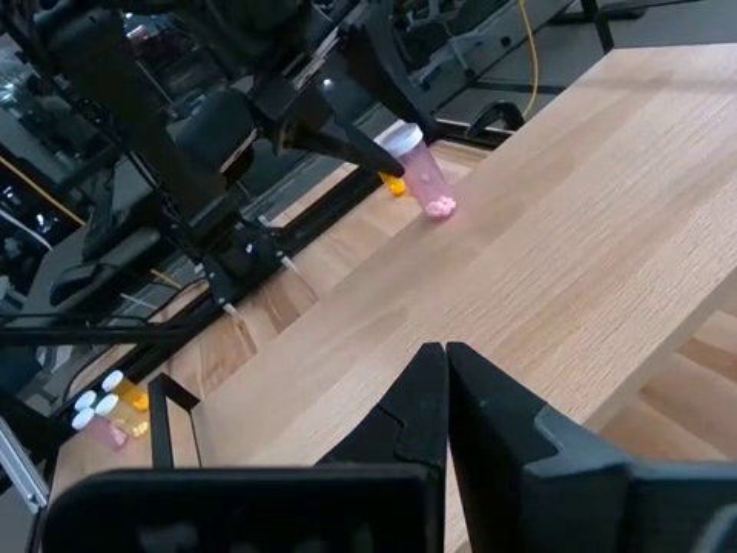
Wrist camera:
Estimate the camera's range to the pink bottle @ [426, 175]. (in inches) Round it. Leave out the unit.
12
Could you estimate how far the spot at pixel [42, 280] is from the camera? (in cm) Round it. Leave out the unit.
127
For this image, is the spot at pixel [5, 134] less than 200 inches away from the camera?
yep
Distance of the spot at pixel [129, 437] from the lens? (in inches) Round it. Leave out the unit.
25
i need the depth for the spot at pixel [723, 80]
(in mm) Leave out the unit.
274
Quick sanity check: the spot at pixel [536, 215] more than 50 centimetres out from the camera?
nope
